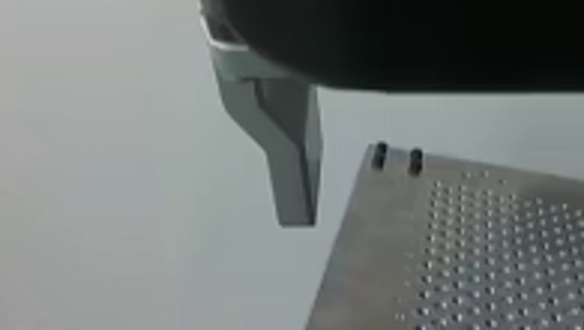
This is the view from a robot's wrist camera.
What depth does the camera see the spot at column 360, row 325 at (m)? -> 0.50
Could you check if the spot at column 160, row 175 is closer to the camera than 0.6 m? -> no
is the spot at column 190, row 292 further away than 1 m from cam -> yes
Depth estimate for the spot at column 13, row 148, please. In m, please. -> 1.38
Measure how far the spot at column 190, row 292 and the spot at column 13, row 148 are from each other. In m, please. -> 0.33
